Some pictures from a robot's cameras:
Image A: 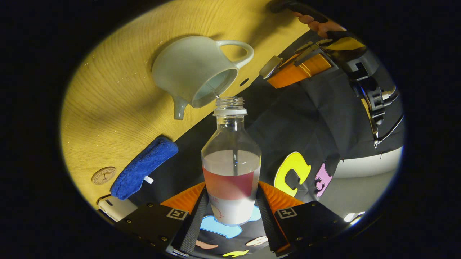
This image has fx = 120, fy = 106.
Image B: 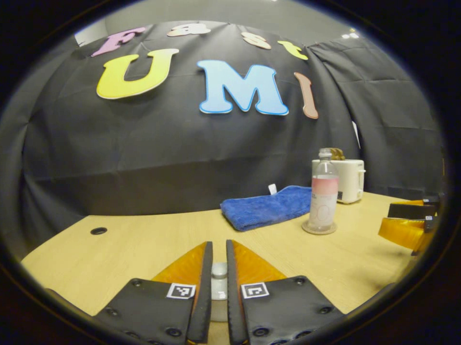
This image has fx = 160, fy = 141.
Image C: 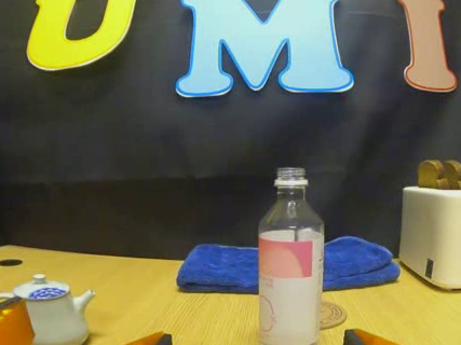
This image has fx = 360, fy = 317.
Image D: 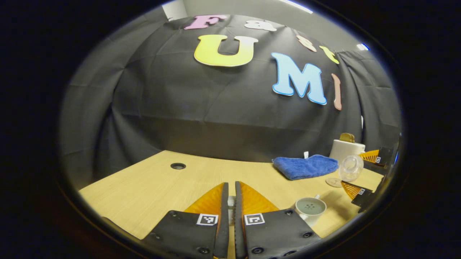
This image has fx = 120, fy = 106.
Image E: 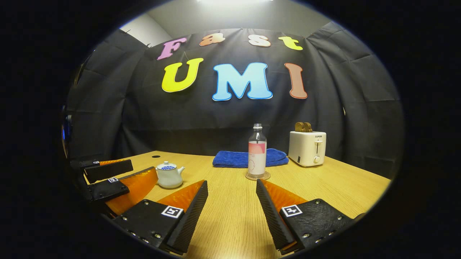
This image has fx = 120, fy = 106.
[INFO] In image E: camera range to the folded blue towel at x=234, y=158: 52 centimetres.
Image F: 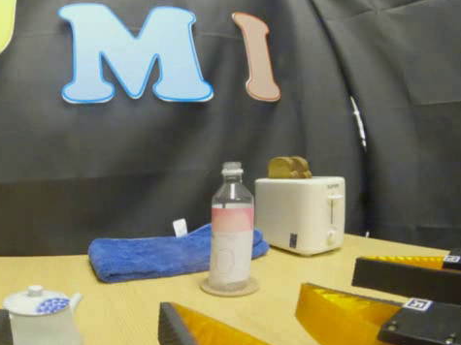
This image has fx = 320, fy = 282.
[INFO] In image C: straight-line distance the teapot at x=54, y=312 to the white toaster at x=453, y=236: 50 centimetres.
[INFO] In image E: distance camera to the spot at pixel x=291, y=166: 43 centimetres.
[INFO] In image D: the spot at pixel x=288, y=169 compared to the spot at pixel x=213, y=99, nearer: The spot at pixel x=288, y=169.
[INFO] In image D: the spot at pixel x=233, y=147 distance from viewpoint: 52 centimetres.
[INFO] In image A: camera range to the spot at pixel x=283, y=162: 55 centimetres.
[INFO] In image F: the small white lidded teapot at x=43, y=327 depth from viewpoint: 19 centimetres.
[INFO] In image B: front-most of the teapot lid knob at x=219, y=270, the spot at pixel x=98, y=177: The teapot lid knob at x=219, y=270.
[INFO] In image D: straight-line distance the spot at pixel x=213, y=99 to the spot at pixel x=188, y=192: 42 centimetres.
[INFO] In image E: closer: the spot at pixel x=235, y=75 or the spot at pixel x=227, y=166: The spot at pixel x=227, y=166.
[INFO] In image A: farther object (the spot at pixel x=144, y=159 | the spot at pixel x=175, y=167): The spot at pixel x=175, y=167.
